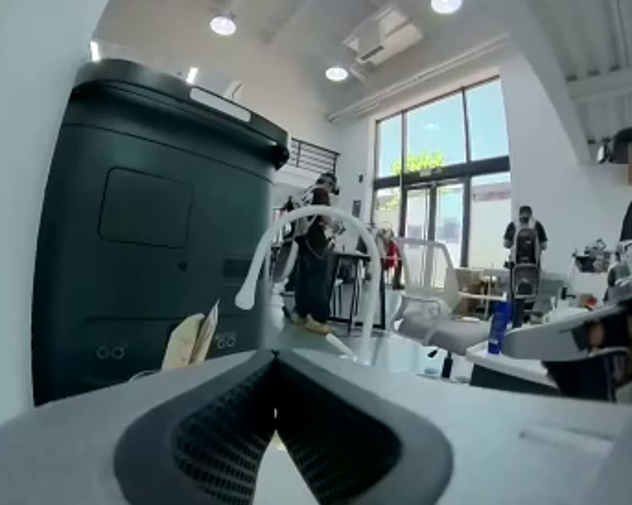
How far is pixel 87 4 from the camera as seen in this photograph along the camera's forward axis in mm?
204

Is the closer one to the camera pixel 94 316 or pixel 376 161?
pixel 94 316

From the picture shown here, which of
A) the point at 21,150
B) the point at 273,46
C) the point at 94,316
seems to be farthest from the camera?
the point at 273,46

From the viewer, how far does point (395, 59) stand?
5126 mm

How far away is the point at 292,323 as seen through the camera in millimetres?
2727

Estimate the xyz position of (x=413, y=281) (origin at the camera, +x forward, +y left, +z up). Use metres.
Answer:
(1.516, -0.532, -0.160)

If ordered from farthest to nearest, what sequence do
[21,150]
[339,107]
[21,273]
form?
[339,107], [21,273], [21,150]

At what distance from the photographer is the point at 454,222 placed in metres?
5.269

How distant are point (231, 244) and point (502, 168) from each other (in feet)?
17.593

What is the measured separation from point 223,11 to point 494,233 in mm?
6524

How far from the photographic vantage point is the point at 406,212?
6.050 metres

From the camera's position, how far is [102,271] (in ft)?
1.217

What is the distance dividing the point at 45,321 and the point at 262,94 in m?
6.146

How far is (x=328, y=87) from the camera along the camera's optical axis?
20.559 feet

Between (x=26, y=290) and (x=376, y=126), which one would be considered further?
(x=376, y=126)

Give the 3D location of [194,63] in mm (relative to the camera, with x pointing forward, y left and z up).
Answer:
(4338, 2305, 3690)

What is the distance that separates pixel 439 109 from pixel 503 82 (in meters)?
1.510

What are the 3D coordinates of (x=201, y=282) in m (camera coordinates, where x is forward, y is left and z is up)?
(0.510, 0.219, -0.063)

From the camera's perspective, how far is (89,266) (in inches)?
14.01

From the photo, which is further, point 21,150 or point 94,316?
point 94,316

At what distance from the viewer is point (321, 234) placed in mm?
2576

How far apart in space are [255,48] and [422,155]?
4.315m

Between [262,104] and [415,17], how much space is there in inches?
139.70
